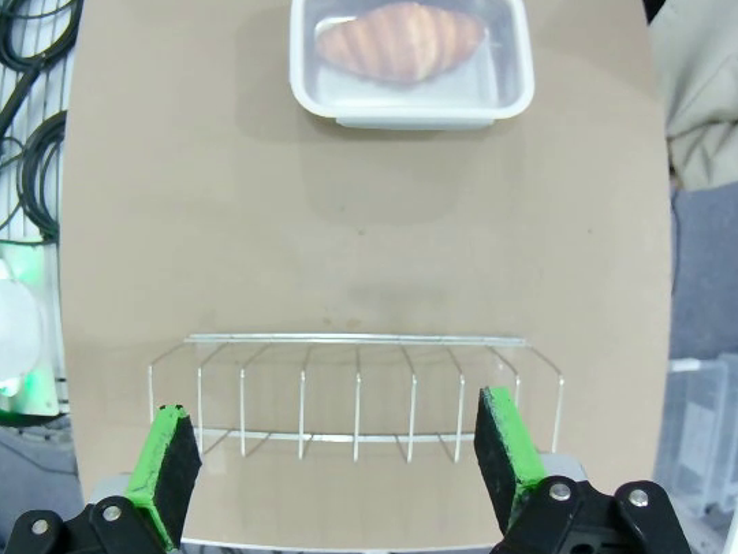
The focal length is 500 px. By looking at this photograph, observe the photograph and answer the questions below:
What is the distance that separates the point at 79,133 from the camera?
43.4cm

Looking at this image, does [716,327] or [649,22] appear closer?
[649,22]

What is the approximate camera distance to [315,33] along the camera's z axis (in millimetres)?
388

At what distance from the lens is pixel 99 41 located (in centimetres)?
43.8

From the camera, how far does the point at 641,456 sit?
427 mm

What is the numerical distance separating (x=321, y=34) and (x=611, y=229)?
0.315m

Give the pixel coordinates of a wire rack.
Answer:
(356, 391)

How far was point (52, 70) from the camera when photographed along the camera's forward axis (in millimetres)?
555

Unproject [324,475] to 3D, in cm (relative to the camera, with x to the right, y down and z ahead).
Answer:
(-4.0, 17.9, 42.4)

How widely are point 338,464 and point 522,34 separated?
0.399 m

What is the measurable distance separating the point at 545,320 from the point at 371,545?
10.46 inches

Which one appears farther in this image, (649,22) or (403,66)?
(649,22)

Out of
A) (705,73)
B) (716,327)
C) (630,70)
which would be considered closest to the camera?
(705,73)

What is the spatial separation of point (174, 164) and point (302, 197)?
5.04 inches

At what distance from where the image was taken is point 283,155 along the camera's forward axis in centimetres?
43.3

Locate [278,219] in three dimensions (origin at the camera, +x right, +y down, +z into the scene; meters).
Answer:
(-0.080, -0.051, 0.431)

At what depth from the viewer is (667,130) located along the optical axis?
0.447 m

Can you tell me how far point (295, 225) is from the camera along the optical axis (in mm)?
430
